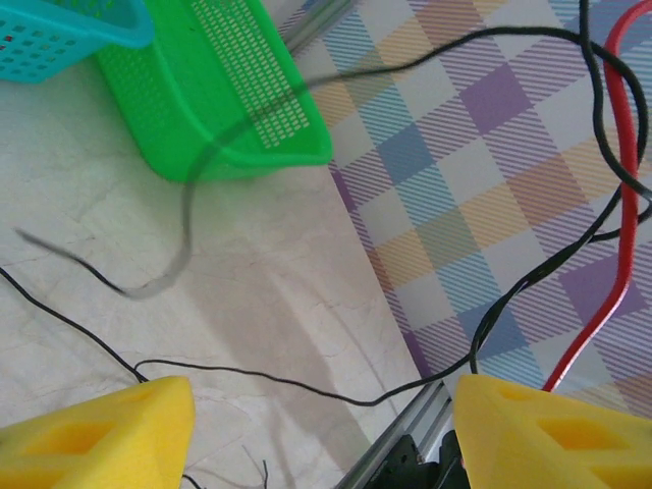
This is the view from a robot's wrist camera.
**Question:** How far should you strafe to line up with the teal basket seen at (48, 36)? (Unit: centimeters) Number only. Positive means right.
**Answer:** -17.7

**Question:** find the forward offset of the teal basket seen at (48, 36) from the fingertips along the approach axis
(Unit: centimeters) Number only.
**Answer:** 22.4

